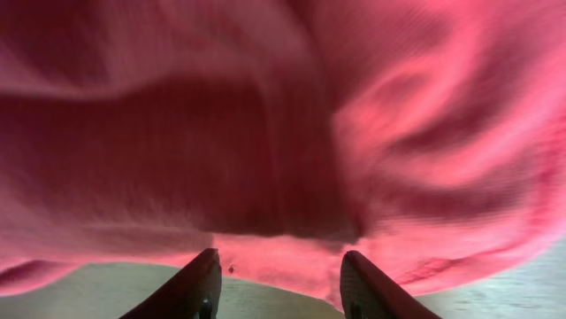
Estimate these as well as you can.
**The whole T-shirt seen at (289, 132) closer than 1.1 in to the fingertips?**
No

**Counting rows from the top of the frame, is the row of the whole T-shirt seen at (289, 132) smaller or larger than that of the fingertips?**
Smaller

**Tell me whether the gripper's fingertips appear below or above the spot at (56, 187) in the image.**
Below

